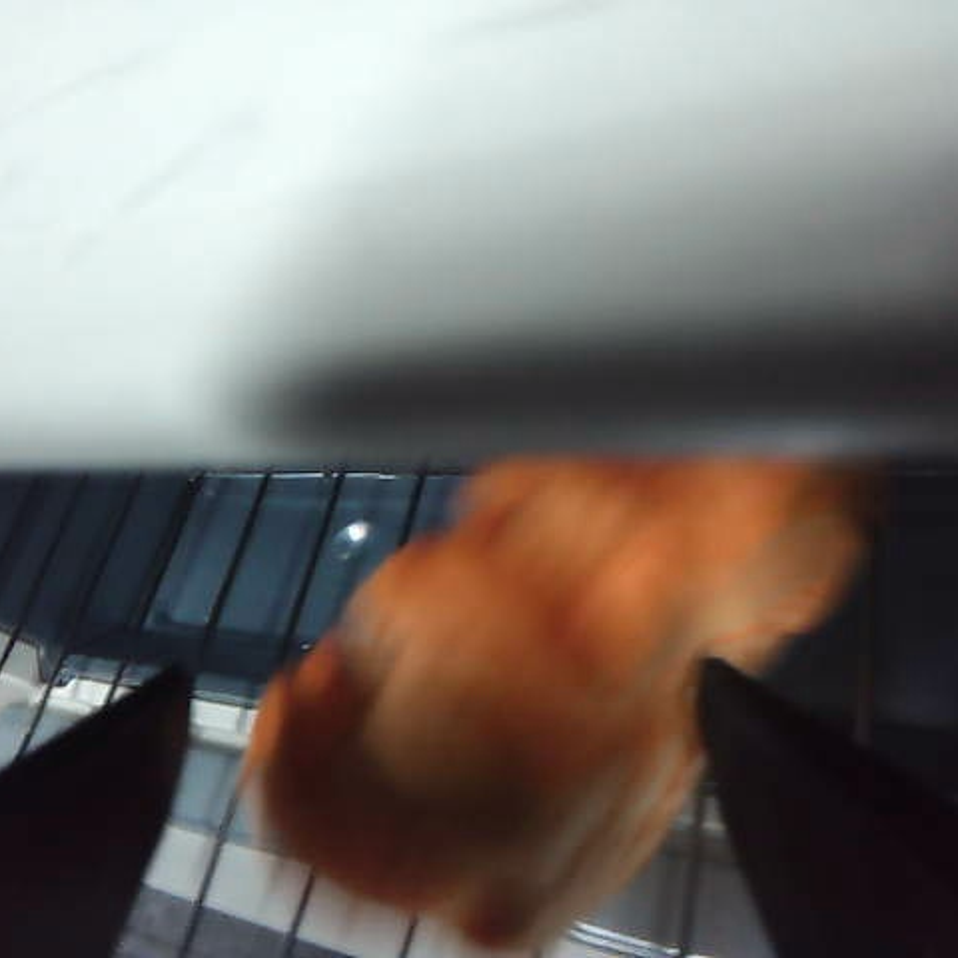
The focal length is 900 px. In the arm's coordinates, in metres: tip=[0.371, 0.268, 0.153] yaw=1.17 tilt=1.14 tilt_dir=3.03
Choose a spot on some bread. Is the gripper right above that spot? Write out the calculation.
Bread: pixel (549, 677)
Where the gripper would land: (450, 692)
Gap right in the image ≈ 0.015 m
Gap up in the image ≈ -0.003 m
Image right, in the arm's axes = (cos(yaw), sin(yaw)) = (cos(1.17), sin(1.17)) = (0.390, 0.921)
Image up, in the arm's axes = (-sin(yaw), cos(yaw)) = (-0.921, 0.390)
Move = gap right × image right + gap up × image up = 0.015 × (0.390, 0.921) + (-0.003) × (-0.921, 0.390) = (0.009, 0.013) m
Target = tip + move = (0.371, 0.268) + (0.009, 0.013) = (0.380, 0.281) m
Length of the move = √(0.009² + 0.013²) = 0.016 m
Lined up (within 0.02 m)? 0.016 < 0.02, so yes
